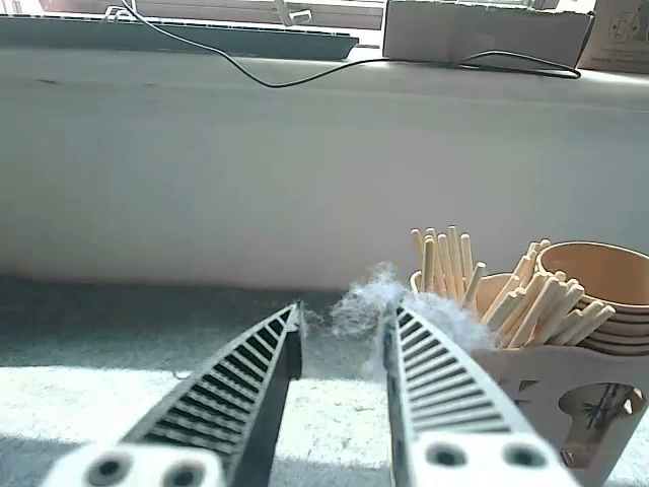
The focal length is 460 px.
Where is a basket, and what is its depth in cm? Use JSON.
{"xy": [568, 405], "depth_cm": 26.4}
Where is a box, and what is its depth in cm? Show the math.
Pixel: (488, 30)
Edge pixels: (384, 29), (586, 42)
Size in pixels = √((586 − 384)² + (42 − 29)²) = 202 px
Actual size ≈ 18.8 cm
Depth = focal length × actual size / size in pixels = 460 × 18.8 / 202 = 42.8 cm
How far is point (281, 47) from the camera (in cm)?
42.8
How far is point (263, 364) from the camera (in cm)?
10.7
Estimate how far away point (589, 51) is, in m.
0.514
